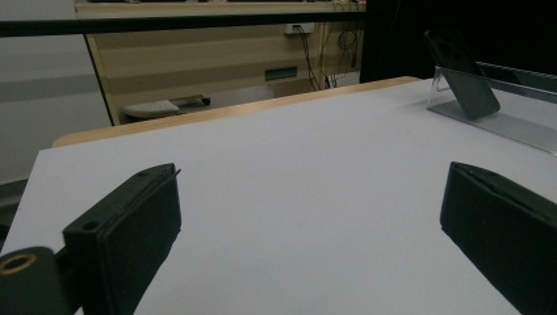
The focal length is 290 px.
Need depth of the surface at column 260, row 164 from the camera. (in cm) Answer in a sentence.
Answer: The depth of the surface at column 260, row 164 is 32.8 cm.
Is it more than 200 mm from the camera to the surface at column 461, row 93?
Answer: yep
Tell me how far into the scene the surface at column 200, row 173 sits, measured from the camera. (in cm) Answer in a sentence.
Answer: The surface at column 200, row 173 lies at roughly 31.0 cm from the camera.
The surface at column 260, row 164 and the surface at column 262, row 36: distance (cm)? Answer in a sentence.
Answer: Measured in 3D, the distance from the surface at column 260, row 164 to the surface at column 262, row 36 is 132.6 cm.
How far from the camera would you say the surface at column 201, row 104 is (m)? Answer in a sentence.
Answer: The distance from the camera to the surface at column 201, row 104 is 2.029 m.
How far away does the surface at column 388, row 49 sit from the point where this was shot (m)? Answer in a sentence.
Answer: The z-distance from the camera to the surface at column 388, row 49 is 1.404 m.
